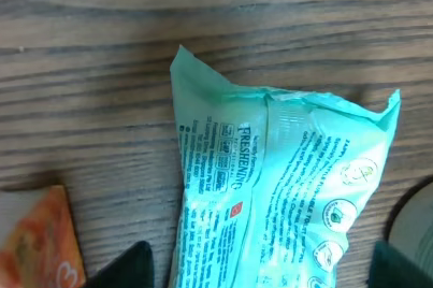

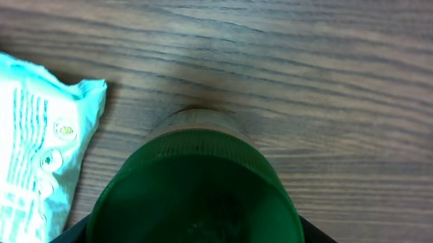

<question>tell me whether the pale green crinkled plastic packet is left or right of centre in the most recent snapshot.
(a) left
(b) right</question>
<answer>a</answer>
